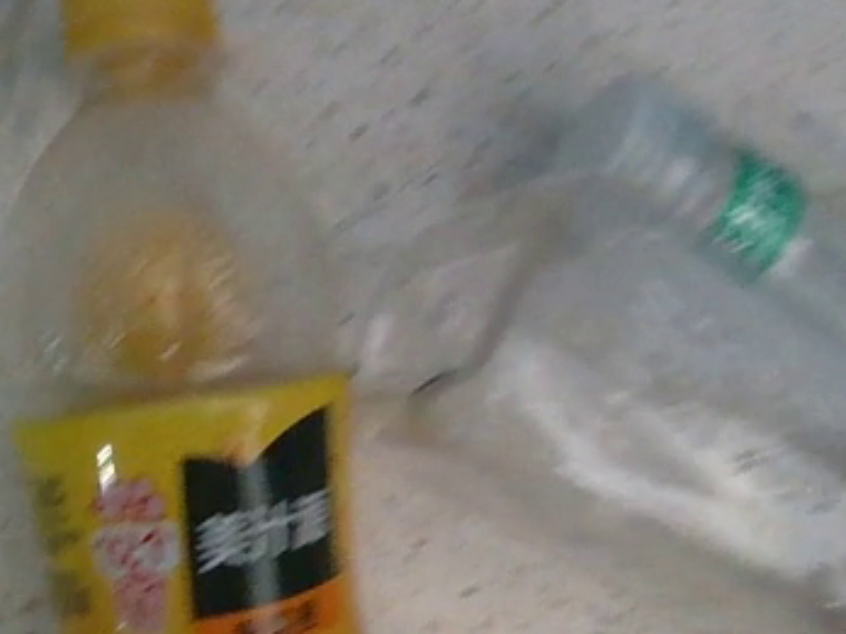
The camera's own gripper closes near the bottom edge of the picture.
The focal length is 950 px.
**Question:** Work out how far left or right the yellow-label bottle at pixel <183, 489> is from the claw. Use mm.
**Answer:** left by 39

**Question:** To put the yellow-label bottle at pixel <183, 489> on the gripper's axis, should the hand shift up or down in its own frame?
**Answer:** down

